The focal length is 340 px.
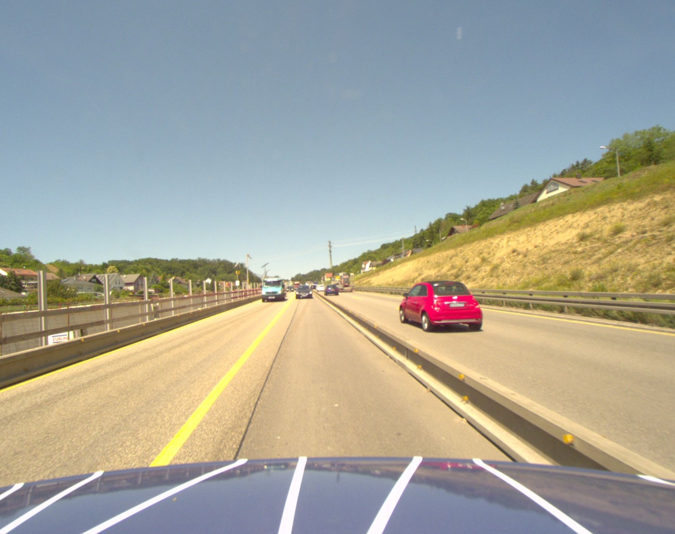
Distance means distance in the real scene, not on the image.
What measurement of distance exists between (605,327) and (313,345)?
8877mm

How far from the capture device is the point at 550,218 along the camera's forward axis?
109ft

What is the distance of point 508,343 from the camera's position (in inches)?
347

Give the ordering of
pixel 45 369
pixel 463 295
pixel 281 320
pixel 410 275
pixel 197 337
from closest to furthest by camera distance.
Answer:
1. pixel 45 369
2. pixel 463 295
3. pixel 197 337
4. pixel 281 320
5. pixel 410 275

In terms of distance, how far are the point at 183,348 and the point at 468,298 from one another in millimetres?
7683

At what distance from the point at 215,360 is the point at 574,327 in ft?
35.5

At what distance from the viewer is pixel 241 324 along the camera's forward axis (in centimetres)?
1438

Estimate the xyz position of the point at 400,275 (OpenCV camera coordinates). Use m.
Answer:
(10.07, 1.54, 58.43)

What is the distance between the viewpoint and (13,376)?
525 centimetres

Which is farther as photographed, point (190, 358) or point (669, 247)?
point (669, 247)

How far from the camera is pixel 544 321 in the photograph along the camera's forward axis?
42.4 ft

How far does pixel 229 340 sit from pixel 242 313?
9730 mm

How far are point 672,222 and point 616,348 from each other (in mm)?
15695

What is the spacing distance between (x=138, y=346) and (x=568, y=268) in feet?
75.4

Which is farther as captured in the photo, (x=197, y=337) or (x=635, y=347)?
(x=197, y=337)

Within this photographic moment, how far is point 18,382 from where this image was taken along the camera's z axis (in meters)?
5.31

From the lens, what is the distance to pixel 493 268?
101 ft

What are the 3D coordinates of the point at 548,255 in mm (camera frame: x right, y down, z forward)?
(14571, -730, 25741)

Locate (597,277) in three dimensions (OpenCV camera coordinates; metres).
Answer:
(12.70, 0.58, 18.33)

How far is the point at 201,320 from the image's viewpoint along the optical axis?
15.6 m

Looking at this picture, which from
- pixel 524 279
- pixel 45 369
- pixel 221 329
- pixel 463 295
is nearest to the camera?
pixel 45 369

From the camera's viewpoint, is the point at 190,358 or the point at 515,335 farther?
the point at 515,335

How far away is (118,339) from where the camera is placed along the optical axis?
337 inches
